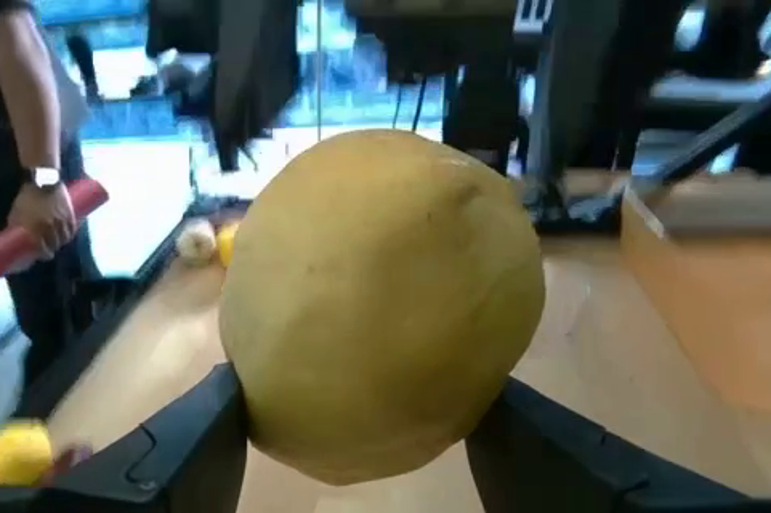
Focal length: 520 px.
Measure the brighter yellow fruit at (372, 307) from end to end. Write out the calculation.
True size ≈ 6.0 cm
Opposite edges: (293, 467), (452, 150)
Apparent size = sqrt((452 - 293)^2 + (467 - 150)^2) = 355 px
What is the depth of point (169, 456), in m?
0.066
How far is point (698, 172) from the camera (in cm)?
54.3
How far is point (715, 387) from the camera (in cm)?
38.3
